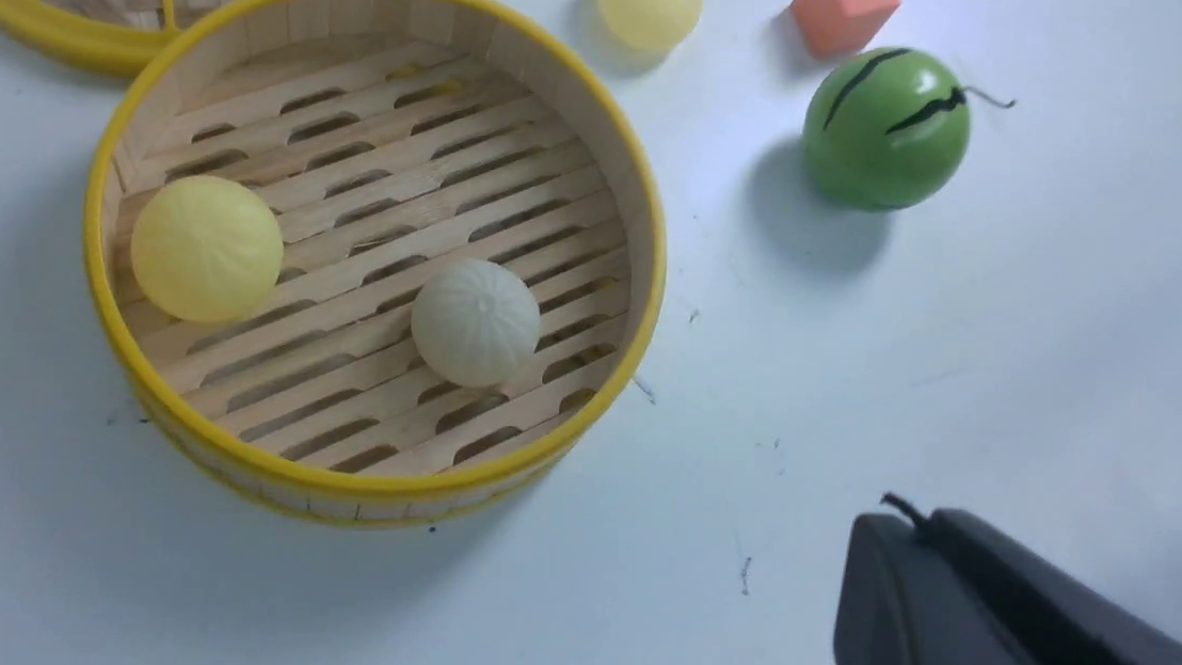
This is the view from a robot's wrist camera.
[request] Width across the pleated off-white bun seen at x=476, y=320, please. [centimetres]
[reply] 5.1 centimetres
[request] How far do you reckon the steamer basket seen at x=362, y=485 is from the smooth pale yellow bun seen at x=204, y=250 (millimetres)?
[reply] 105 millimetres
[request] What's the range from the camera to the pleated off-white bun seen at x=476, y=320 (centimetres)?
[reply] 36.8 centimetres
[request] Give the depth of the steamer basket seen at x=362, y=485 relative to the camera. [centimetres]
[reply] 33.0 centimetres
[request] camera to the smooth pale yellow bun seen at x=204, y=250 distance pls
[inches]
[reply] 13.8 inches
